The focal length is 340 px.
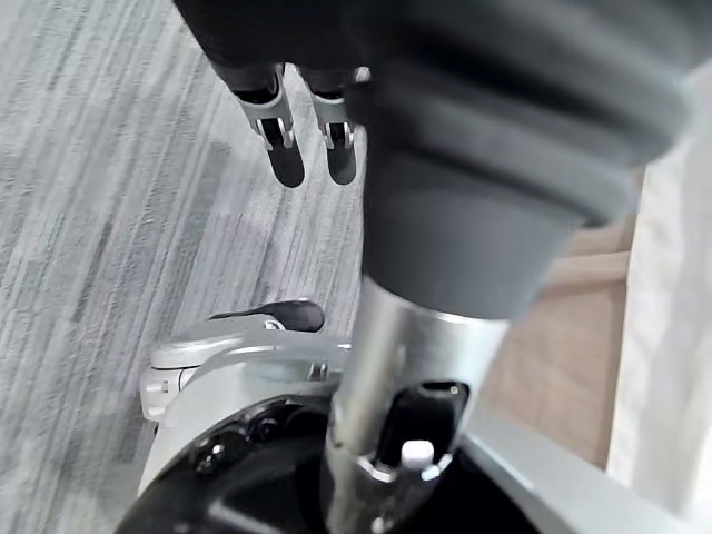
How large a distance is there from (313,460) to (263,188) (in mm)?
605

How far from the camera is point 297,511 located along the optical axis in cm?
7.2

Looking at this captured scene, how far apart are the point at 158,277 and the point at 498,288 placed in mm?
621

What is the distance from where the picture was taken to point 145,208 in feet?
1.805

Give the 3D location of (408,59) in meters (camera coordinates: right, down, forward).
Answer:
(0.007, -0.033, 0.051)

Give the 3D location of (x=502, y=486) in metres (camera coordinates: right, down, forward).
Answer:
(0.026, 0.040, 0.065)

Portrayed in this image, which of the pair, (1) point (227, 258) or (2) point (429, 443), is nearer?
(2) point (429, 443)

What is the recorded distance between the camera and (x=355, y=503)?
0.069 metres

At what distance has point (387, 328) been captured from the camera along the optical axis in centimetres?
6.0

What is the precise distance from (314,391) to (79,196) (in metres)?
0.620

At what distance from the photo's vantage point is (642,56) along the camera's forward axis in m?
0.046

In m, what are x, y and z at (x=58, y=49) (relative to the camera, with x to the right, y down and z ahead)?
(-0.469, -0.349, 0.506)

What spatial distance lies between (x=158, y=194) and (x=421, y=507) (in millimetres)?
628

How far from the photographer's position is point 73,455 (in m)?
0.517

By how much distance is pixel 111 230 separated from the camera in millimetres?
535

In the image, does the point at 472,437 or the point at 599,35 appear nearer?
the point at 599,35

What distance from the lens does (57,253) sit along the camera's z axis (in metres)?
0.511

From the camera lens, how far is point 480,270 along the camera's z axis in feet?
0.181

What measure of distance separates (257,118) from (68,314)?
56.0cm

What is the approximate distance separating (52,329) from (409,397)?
66.0 centimetres

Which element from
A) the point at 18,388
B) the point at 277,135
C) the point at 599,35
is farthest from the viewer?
the point at 18,388

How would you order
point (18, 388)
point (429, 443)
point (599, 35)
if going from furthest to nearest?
1. point (18, 388)
2. point (429, 443)
3. point (599, 35)

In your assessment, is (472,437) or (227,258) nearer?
(472,437)
